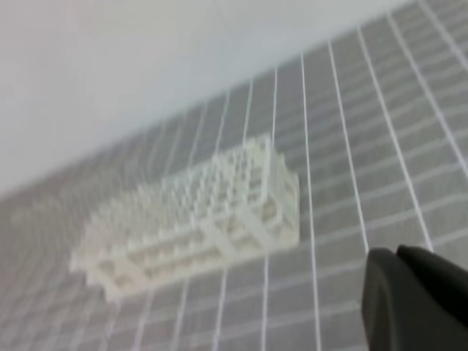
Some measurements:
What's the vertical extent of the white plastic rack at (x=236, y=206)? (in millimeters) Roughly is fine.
71 mm
